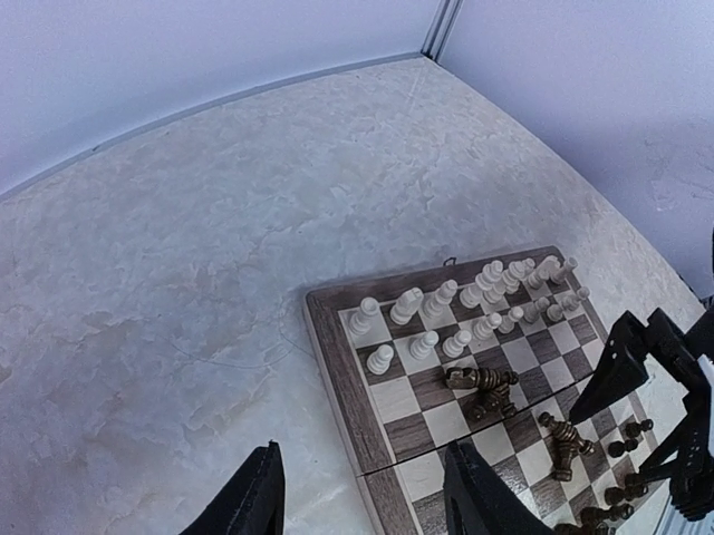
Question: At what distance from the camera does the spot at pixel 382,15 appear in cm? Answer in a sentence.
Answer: The camera is separated from the spot at pixel 382,15 by 56.9 cm.

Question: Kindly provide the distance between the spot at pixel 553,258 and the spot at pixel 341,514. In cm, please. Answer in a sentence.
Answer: Between the spot at pixel 553,258 and the spot at pixel 341,514, the distance is 28.8 cm.

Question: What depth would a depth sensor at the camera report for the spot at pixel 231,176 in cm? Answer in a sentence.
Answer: From where the picture was taken, the spot at pixel 231,176 is about 38.5 cm away.

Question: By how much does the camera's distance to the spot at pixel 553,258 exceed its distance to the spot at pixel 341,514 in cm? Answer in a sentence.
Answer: The camera's distance to the spot at pixel 553,258 is greater than its distance to the spot at pixel 341,514 by 10.7 cm.

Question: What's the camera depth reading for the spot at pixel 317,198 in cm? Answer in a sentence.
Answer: The spot at pixel 317,198 is at a depth of 39.3 cm.

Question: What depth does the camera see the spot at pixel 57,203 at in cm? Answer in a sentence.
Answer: As far as I can tell, the spot at pixel 57,203 is 31.6 cm from the camera.

